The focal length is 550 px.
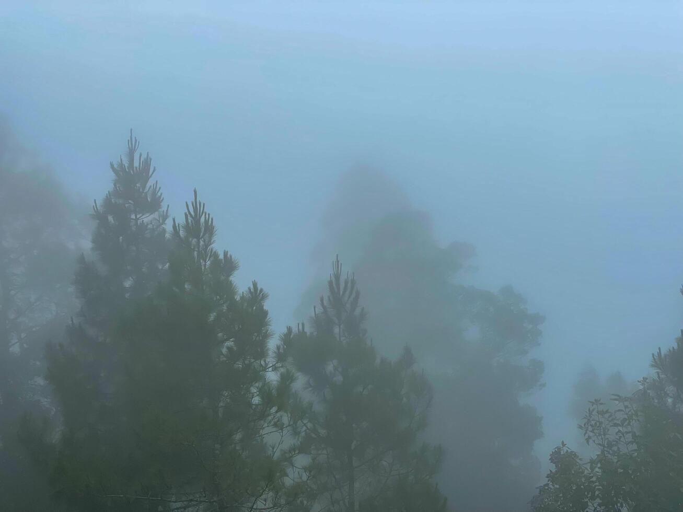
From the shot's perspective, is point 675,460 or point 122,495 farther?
point 675,460

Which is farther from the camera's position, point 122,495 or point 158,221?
point 158,221

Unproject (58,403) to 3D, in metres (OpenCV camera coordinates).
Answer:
(-6.79, 3.54, 13.09)

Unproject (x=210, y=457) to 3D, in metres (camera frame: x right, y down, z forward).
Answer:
(-2.21, 3.39, 9.19)

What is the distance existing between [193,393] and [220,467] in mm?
1501

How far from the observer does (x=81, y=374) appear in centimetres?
1251

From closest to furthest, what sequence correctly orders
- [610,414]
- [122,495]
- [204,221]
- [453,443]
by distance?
[122,495] < [204,221] < [610,414] < [453,443]

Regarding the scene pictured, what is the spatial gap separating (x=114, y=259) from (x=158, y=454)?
739 cm

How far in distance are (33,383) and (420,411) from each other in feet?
50.5

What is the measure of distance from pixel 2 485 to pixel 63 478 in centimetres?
779

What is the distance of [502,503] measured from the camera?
91.9 ft

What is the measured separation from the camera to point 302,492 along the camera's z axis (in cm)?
962

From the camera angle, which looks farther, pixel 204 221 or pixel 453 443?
pixel 453 443

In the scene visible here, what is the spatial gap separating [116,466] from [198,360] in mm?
2284

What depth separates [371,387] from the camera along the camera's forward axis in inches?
518

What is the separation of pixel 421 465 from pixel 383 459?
0.94m

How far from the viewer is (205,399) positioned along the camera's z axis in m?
9.90

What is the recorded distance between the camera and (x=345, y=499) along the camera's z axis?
13523 mm

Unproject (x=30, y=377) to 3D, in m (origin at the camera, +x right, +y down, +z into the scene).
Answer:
(-11.82, 4.61, 20.73)

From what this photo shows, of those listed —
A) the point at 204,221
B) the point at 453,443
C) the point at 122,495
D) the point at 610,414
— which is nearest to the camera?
the point at 122,495

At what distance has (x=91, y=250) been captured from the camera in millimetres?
14992

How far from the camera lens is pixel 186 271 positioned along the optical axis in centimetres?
1016

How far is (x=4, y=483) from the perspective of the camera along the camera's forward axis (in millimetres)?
14578
